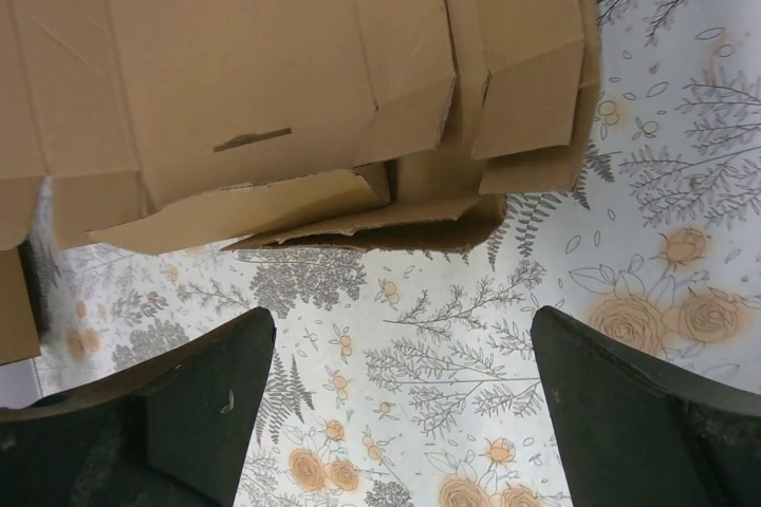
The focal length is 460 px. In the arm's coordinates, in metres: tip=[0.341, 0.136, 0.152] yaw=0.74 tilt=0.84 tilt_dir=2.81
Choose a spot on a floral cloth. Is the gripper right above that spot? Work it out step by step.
Floral cloth: pixel (688, 252)
Going straight down, the gripper lands at: (522, 252)
Offset right in the picture ≈ 0.087 m
Offset up in the picture ≈ 0.005 m
Picture right, in the arm's axes = (cos(yaw), sin(yaw)) = (cos(0.74), sin(0.74)) = (0.738, 0.674)
Picture up, in the arm's axes = (-sin(yaw), cos(yaw)) = (-0.674, 0.738)
Move = offset right * picture right + offset up * picture up = 0.087 * (0.738, 0.674) + 0.005 * (-0.674, 0.738) = (0.061, 0.062) m
New position = tip + move = (0.341, 0.136) + (0.061, 0.062) = (0.402, 0.198) m
Distance to move = sqrt(0.061^2 + 0.062^2) = 0.087 m
Lined up (within 0.02 m)? 0.087 >= 0.02, so no
